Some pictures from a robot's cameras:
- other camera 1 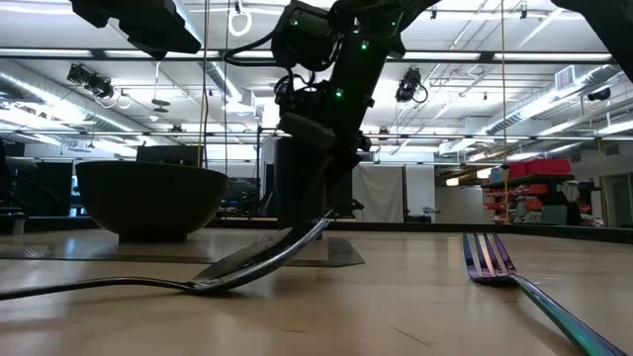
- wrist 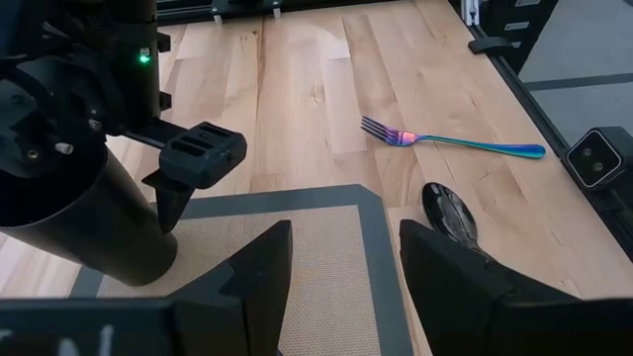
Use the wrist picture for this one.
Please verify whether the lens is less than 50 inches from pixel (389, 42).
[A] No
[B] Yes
[B]
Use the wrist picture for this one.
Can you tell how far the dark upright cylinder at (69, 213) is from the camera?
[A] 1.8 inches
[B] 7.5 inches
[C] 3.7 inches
[B]
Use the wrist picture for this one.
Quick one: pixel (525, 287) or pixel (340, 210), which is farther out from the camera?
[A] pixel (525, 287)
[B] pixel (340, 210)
[B]
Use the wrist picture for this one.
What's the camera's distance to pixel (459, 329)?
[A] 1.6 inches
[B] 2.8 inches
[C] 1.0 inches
[B]
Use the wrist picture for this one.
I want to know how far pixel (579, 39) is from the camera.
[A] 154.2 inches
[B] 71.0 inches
[B]
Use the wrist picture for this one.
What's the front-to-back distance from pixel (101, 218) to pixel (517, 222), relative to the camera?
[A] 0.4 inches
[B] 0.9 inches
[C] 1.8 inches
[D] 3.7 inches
[D]
